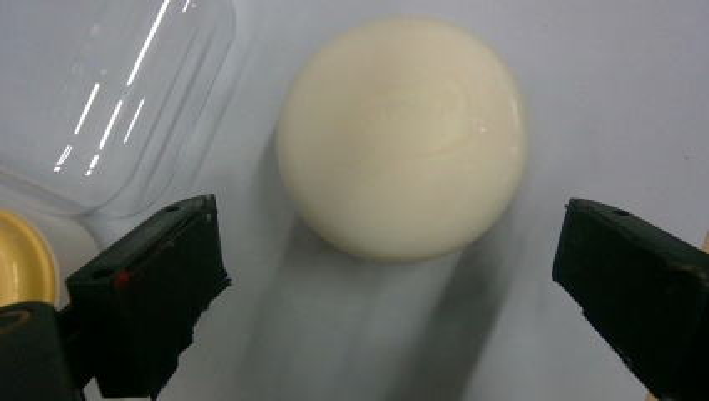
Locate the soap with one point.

(402, 137)

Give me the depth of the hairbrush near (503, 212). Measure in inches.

I can't find the hairbrush in this picture.

